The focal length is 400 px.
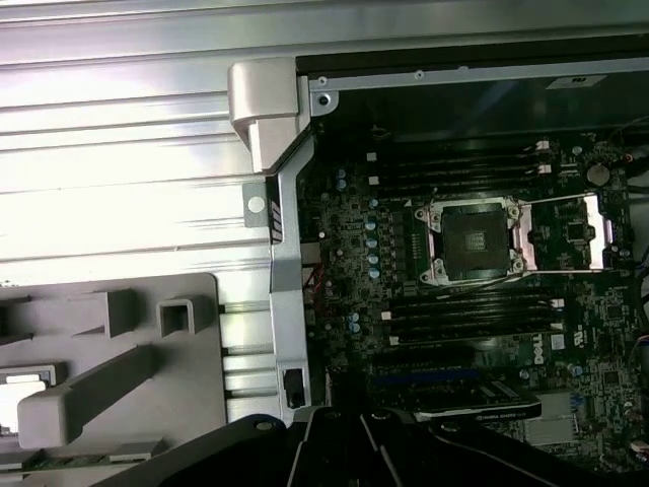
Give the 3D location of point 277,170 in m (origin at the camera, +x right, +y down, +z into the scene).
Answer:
(-0.025, -0.044, 0.219)

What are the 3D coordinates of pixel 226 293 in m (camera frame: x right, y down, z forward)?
(-0.088, 0.039, 0.371)

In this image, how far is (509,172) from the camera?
35.2 cm

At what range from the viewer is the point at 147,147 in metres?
0.372

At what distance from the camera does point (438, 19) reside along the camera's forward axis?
1.214 ft

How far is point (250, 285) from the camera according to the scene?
0.371 meters

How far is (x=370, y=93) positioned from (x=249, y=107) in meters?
0.065

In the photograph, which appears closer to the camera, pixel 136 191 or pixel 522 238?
pixel 522 238

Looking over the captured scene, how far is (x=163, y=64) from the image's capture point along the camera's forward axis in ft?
1.219

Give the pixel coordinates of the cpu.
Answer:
(20,394)

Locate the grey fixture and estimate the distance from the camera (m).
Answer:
[113,336], 0.330 m

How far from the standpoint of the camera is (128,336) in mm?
365

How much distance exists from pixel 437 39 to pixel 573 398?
1.136 ft

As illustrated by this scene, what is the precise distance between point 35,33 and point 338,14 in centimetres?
28.4

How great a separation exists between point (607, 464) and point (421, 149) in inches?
12.81

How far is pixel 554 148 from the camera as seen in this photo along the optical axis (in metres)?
0.356

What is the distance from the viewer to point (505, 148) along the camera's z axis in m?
0.353
